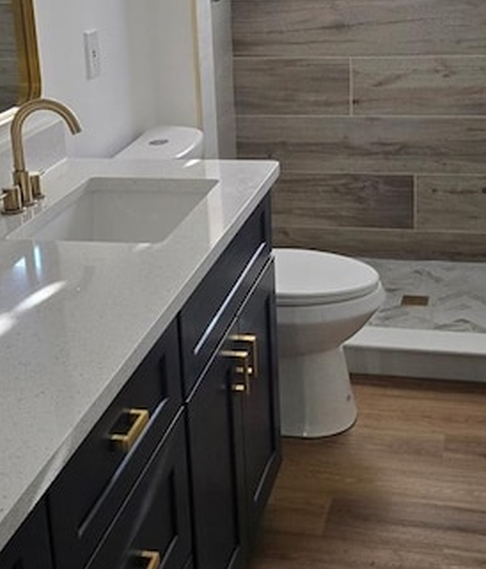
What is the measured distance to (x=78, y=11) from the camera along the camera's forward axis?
256 centimetres

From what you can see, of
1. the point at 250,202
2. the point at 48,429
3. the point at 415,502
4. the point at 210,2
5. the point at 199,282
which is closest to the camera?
the point at 48,429

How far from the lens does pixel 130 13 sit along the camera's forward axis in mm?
2944

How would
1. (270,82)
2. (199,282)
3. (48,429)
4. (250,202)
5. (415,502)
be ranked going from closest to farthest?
(48,429)
(199,282)
(250,202)
(415,502)
(270,82)

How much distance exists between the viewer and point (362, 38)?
3.87 metres

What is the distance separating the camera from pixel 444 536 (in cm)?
250

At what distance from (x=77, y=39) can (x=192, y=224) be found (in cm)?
89

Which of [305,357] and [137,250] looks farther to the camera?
[305,357]

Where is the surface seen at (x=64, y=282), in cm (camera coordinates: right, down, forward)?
(-29, 0, 167)

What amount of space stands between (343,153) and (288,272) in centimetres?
134

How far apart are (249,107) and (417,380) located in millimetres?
1412

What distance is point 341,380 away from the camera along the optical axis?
2949mm

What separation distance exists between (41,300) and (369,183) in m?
2.65

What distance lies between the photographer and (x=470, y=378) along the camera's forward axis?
10.6ft

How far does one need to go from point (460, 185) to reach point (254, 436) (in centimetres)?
204

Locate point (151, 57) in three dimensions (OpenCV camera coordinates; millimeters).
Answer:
(-286, -710, 3111)

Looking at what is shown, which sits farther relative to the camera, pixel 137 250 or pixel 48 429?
pixel 137 250

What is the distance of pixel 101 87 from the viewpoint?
9.03 feet

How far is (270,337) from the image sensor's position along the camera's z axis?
7.99 ft

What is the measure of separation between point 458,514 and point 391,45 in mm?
1970

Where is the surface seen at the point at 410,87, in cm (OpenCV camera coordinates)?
(66, -77, 390)

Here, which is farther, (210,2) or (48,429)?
(210,2)

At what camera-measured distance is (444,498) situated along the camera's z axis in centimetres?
265
